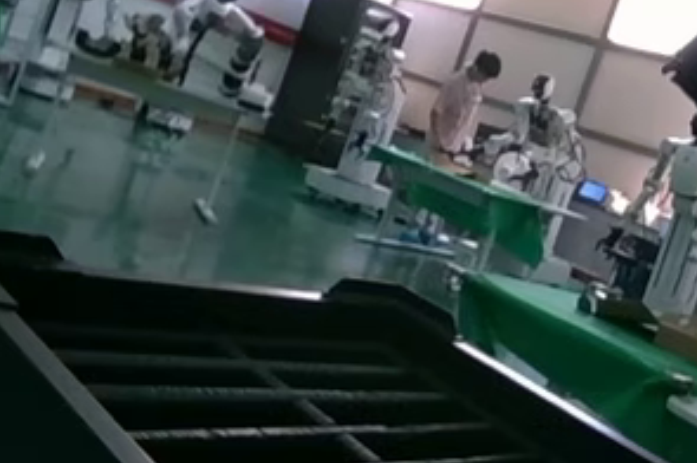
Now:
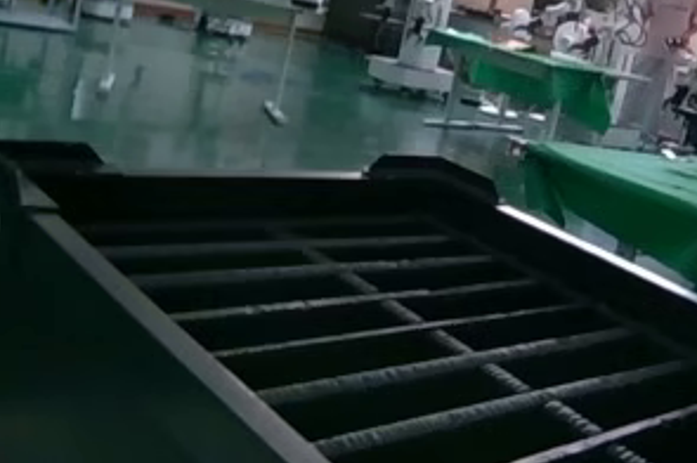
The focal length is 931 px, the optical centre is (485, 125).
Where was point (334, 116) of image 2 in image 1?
[265, 221]
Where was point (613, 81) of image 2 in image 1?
[549, 216]
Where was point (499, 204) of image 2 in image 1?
[457, 340]
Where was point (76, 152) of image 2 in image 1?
[38, 245]
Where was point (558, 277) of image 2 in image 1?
[512, 423]
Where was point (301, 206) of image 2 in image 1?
[258, 324]
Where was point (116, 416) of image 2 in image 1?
out of view
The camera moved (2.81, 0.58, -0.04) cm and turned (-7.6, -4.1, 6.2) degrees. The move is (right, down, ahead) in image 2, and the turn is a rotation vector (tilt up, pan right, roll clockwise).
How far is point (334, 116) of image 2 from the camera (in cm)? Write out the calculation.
Same point in image 1: (265, 221)
Lens distortion: small
Corrected for the turn = (265, 221) rotated by (7.6, 4.1, -6.2) degrees = (340, 116)
Parallax in x = 340 - 334 = 6 px, too small to triangulate
Depth ≈ 560.3 cm
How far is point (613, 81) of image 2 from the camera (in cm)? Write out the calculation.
Same point in image 1: (549, 216)
Lens distortion: small
Corrected for the turn = (549, 216) rotated by (7.6, 4.1, -6.2) degrees = (619, 82)
Parallax in x = 619 - 613 = 6 px, too small to triangulate
Depth ≈ 588.3 cm
